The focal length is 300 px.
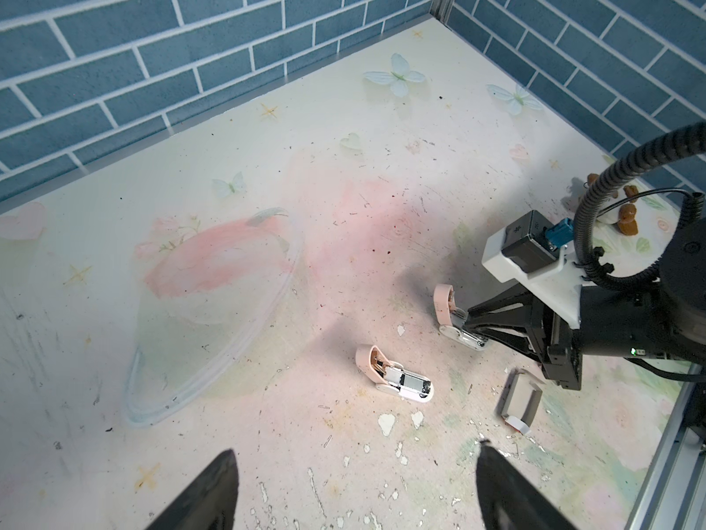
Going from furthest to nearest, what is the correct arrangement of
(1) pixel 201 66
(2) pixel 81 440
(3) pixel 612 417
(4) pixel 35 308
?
(1) pixel 201 66, (3) pixel 612 417, (4) pixel 35 308, (2) pixel 81 440

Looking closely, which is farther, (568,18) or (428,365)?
(568,18)

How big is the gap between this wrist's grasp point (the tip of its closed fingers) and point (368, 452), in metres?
0.24

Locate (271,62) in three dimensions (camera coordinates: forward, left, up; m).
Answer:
(0.519, 0.135, 0.310)

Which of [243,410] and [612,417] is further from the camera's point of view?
[612,417]

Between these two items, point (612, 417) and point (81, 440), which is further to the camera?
point (612, 417)

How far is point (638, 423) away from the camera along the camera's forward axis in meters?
0.35

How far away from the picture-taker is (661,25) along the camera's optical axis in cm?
49.8

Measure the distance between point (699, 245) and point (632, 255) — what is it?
40.0 centimetres

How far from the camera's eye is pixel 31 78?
332 millimetres

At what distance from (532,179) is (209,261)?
1.690 feet

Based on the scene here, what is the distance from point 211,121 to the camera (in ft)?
1.51

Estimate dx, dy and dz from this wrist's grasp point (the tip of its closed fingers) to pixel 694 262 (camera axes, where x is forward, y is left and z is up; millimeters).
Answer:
(69, -184, 59)

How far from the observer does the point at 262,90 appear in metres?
0.51

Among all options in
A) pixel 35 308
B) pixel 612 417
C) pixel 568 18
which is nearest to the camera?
pixel 35 308

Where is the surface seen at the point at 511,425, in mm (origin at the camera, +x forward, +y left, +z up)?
(319, -178, -168)

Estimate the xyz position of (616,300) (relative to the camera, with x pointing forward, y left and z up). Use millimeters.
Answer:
(220, -198, -25)

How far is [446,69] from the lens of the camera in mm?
608

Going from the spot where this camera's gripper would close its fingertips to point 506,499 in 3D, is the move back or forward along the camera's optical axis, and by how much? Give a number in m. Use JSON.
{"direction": "back", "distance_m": 0.022}

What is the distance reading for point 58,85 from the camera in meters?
0.35

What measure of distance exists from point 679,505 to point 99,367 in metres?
0.65

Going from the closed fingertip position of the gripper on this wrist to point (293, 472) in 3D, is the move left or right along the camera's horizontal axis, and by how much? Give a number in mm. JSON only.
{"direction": "left", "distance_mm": 58}

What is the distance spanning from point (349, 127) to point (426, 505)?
488 mm

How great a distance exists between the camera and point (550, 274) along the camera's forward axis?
0.22m

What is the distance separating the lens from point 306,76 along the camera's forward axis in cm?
53.6

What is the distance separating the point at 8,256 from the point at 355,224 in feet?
1.29

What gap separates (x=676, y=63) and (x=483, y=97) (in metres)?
0.29
